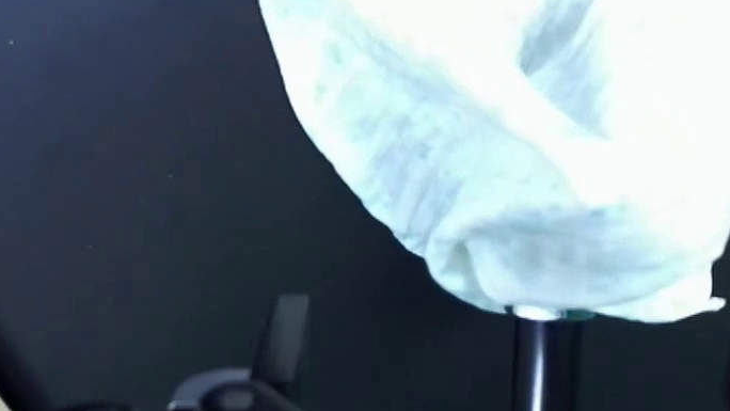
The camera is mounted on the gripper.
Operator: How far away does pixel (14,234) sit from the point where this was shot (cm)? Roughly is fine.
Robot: 38
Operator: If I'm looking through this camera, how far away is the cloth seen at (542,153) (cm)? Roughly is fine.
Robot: 19
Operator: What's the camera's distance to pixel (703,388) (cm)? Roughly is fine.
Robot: 44
